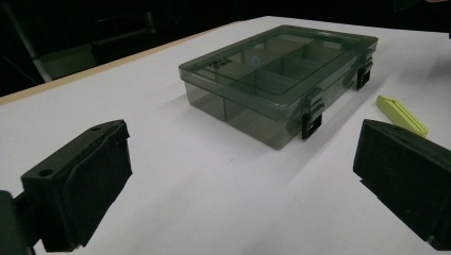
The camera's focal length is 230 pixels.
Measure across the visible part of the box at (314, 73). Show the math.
Real span ≈ 19.3 cm
Edge pixels: (210, 114), (373, 51)
Span in the image = √((373 − 210)² + (114 − 51)²) = 175 px
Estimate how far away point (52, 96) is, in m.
0.315
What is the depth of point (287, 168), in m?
0.179
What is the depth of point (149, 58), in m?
0.407
